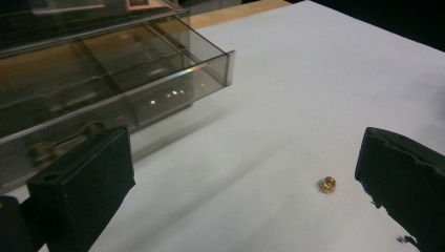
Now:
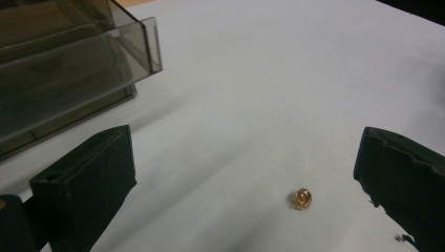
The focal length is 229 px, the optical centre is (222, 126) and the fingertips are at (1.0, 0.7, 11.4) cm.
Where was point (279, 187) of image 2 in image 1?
[309, 176]
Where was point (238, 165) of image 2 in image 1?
[275, 159]
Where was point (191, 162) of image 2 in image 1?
[237, 157]
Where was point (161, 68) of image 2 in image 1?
[229, 83]
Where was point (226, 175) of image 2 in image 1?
[266, 167]
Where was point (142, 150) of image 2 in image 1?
[196, 148]
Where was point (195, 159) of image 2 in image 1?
[240, 154]
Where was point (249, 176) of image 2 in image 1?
[284, 168]
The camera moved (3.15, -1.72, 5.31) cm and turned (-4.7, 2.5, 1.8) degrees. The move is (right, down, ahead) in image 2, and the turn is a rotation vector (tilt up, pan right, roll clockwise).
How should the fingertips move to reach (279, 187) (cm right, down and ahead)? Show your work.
Same point in image 1: (309, 176)
Lens distortion: small
Corrected for the turn = (309, 176) rotated by (4.7, -2.5, -1.8) degrees = (298, 154)
Parallax in y = 154 - 187 = -33 px
Pixels from centre = 154 - 126 = 28 px
Depth = (focal length * move down - pixels from centre * move ahead) / parallax = (229 * (-1.72) - 28 * 5.31) / (-33) = (-393.88 - 148.68) / (-33) = -542.56 / (-33) = 16.4 cm
Right of the camera = (x - centre x) * depth / focal length = (279 - 222) * 16.4 / 229 = 4.1 cm
Down from the camera = (y - centre y) * depth / focal length = (187 - 126) * 16.4 / 229 = 4.4 cm
Offset = (right, down, depth) - fingertips = (4.1, 4.4, 16.4) - (1.0, 0.7, 11.4) = (3.1, 3.7, 5.0) cm
Between the fingers? no
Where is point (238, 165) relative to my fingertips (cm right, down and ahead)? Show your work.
Same point in image 1: (275, 159)
Lens distortion: small
Corrected for the turn = (275, 159) rotated by (4.7, -2.5, -1.8) degrees = (265, 138)
Parallax in x = 265 - 238 = 27 px
Pixels from centre = 265 - 222 = 43 px
Depth = (focal length * move right - pixels from centre * move ahead) / parallax = (229 * 3.15 - 43 * 5.31) / 27 = (721.35 - 228.33) / 27 = 493.02 / 27 = 18.3 cm
Right of the camera = (x - centre x) * depth / focal length = (238 - 222) * 18.3 / 229 = 1.3 cm
Down from the camera = (y - centre y) * depth / focal length = (165 - 126) * 18.3 / 229 = 3.1 cm
Offset = (right, down, depth) - fingertips = (1.3, 3.1, 18.3) - (1.0, 0.7, 11.4) = (0.3, 2.4, 6.9) cm
Between the fingers? no
